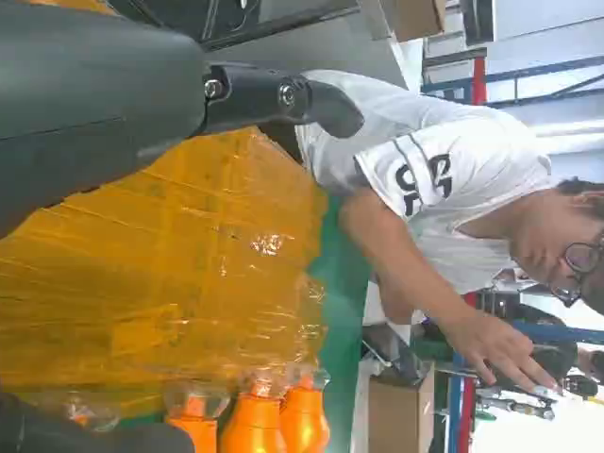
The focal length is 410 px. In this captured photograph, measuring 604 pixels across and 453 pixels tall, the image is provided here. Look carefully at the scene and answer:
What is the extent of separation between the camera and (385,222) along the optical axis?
67.5cm

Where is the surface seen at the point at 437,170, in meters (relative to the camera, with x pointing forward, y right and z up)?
(0.695, 0.224, 0.094)

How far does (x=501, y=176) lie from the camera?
740 mm

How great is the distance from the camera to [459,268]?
2.982 feet

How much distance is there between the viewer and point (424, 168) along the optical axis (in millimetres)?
686

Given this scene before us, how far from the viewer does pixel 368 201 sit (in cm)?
68.3

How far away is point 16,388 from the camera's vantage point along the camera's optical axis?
25.0 centimetres

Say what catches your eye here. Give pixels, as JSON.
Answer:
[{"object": "sheet", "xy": [167, 265]}]

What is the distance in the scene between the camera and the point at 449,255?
0.89 m

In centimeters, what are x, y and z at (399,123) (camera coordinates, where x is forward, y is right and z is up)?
(78.4, 18.3, 19.6)

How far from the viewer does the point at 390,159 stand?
2.225 feet
